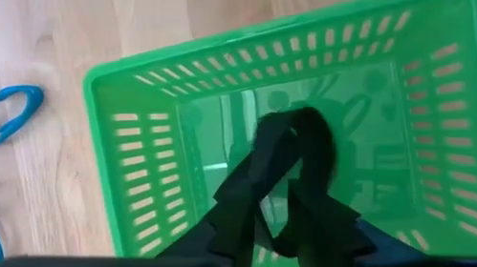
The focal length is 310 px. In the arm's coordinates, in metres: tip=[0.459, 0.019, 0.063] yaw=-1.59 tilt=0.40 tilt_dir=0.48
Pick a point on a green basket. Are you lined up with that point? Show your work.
Green basket: pixel (380, 59)
Where the gripper would land: (282, 183)
Offset right in the image ≈ 0.048 m
Offset up in the image ≈ 0.062 m
Image right, in the arm's axes = (cos(yaw), sin(yaw)) = (cos(-1.59), sin(-1.59)) = (-0.019, -1.000)
Image up, in the arm's axes = (-sin(yaw), cos(yaw)) = (1.000, -0.019)
Move = offset right × image right + offset up × image up = 0.048 × (-0.019, -1.000) + 0.062 × (1.000, -0.019) = (0.061, -0.049) m
Goal = tip + move = (0.459, 0.019) + (0.061, -0.049) = (0.520, -0.030) m
Distance to move = √(0.061² + (-0.049)²) = 0.078 m
Lined up (within 0.02 m)? 0.078 ≥ 0.02, so no
